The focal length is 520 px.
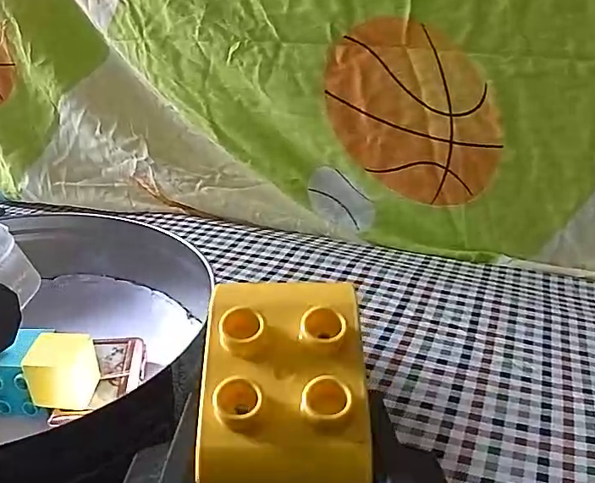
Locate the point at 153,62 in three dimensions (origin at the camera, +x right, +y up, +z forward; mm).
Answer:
(-141, 179, 480)

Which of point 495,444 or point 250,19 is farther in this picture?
point 250,19

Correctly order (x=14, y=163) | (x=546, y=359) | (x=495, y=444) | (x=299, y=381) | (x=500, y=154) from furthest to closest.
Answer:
(x=14, y=163), (x=500, y=154), (x=546, y=359), (x=495, y=444), (x=299, y=381)

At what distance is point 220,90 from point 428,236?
0.236 meters

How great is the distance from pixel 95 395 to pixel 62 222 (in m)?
0.171

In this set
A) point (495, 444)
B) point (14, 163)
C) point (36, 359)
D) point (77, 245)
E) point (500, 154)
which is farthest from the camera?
point (14, 163)

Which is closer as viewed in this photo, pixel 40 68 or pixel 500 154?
pixel 500 154

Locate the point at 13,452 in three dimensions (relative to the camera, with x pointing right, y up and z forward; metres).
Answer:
(-0.090, -0.065, 0.136)

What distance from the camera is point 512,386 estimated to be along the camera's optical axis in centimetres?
28.7

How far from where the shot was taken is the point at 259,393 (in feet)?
0.292

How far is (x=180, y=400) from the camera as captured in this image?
0.194 meters

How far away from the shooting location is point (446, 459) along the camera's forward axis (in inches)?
9.07

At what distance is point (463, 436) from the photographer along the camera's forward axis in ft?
0.806

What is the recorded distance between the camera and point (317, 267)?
0.440 m

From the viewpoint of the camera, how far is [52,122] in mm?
542

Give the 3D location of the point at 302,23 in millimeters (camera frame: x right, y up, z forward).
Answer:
(5, 187, 417)

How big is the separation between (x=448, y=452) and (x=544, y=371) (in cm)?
11.0

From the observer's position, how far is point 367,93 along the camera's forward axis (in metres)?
0.425

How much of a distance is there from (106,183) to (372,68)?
0.321m

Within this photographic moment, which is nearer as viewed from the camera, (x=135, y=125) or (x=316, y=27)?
(x=316, y=27)

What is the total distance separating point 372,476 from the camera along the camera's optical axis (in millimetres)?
86

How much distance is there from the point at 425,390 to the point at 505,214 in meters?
0.216

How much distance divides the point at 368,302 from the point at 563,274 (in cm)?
20.0
